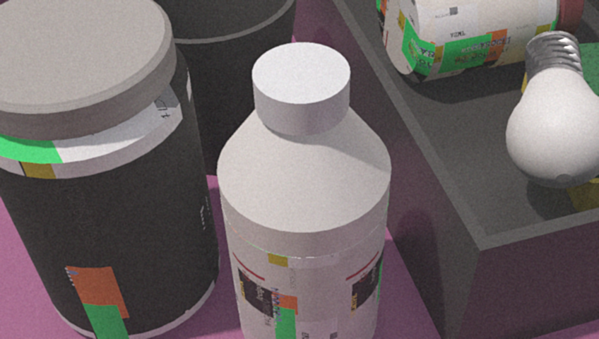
Find the distance between the jar seen at (105, 164) and the camera. Use millimeters. A rough figure will do. Leave out the unit.
229
Find the distance between the bottle seen at (305, 202) and the camera. Use millimeters. A rough figure will do. Leave out the unit.
226
Find the distance between the bulb seen at (555, 116) and the camera. Use millimeters. A rough figure will do. Leave out the unit.
299
Find the distance between the surface at (415, 203) and the camera. Use millimeters. A rough figure will do. Leave out the unit.
298
Find the distance between the surface at (520, 150) and the camera. Use millimeters. A rough figure will do. Leave out the unit.
310
Find the distance between the surface at (404, 66) and the camera. Use millimeters. A rough figure will do. Leave out the unit.
402
Camera distance of the surface at (162, 323)? Use millimeters. A rough figure will do. Leave out the unit.
299
